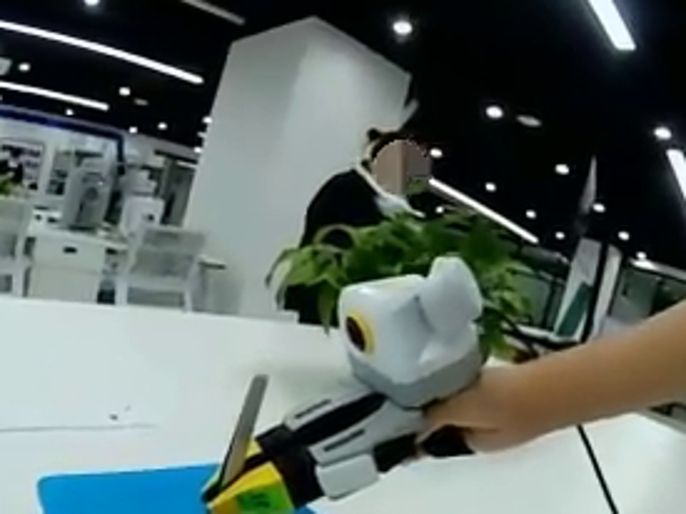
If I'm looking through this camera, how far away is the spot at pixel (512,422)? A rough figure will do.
about 30 cm

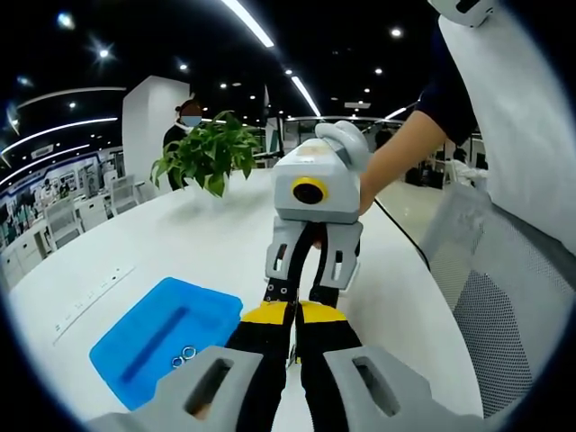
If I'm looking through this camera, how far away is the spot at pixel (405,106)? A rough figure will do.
about 443 cm

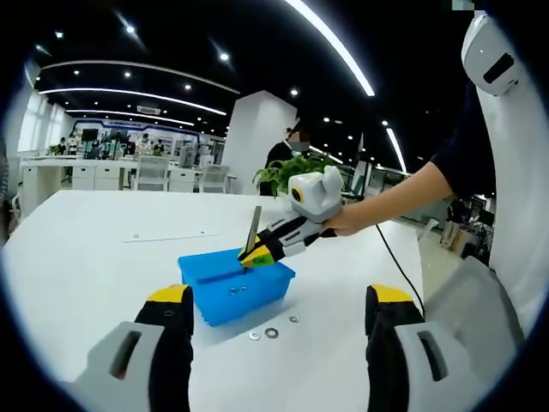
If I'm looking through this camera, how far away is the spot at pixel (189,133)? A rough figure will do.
about 532 cm

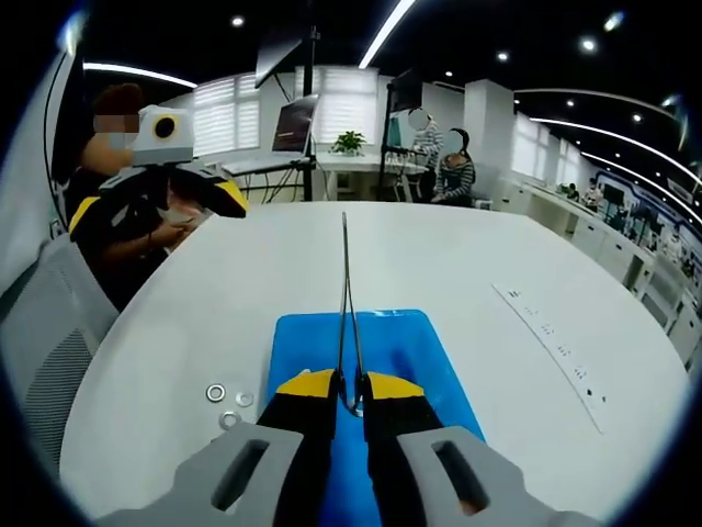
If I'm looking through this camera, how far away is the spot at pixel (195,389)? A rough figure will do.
about 15 cm

